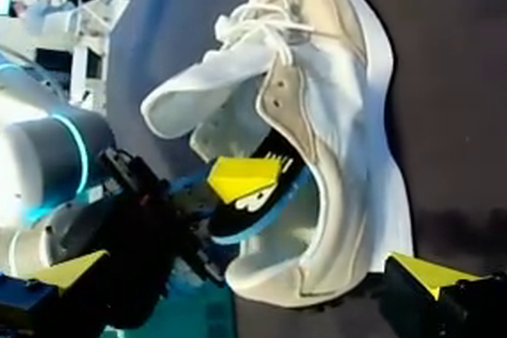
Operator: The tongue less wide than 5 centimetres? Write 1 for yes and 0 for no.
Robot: 1
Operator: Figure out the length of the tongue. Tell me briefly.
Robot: About 8.7 centimetres.
